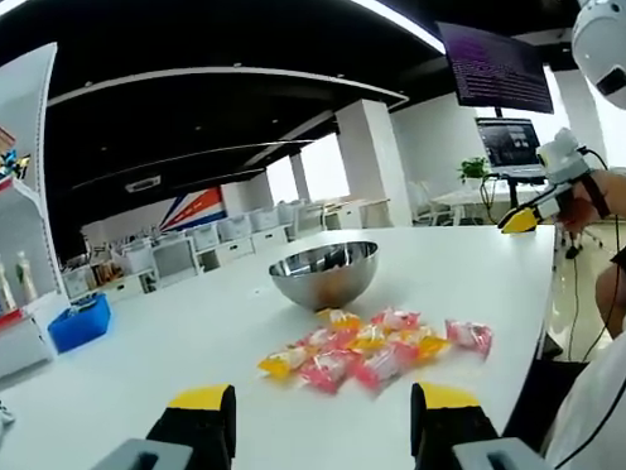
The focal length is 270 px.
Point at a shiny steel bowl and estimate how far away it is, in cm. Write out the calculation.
Location: (326, 287)
Opposite edges: (275, 285), (375, 270)
Apparent span = sqrt((375 - 275)**2 + (285 - 270)**2) = 101 px
Actual span ~ 16.2 cm
Depth = focal length * actual span / apparent span = 270 * 16.2 / 101 = 43.3 cm
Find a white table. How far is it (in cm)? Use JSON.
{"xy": [159, 356], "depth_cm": 39.8}
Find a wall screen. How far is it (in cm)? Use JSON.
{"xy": [496, 70], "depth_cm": 66.9}
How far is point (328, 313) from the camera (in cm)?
38.5
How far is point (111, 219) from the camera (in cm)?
497.4
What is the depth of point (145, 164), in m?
3.975
